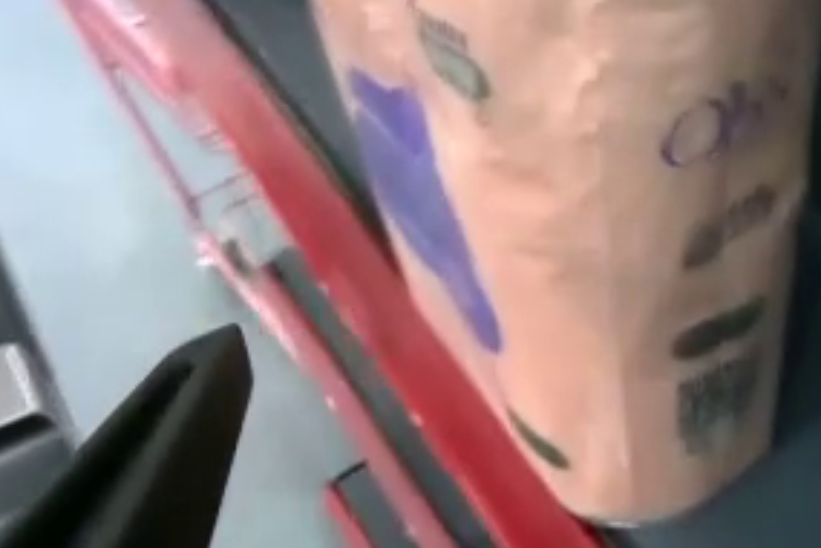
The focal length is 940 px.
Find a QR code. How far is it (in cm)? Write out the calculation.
Position in the image: (718, 393)
Edge pixels: (677, 427), (758, 383)
Span in the image = √((758 − 677)² + (427 − 383)²) = 92 px
Physical span ≈ 2.5 cm
Distance = focal length × physical span ÷ span in the image = 940 × 2.5 ÷ 92 = 25.5 cm
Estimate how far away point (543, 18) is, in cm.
14.7
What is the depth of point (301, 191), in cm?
39.3
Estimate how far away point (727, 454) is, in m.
0.265
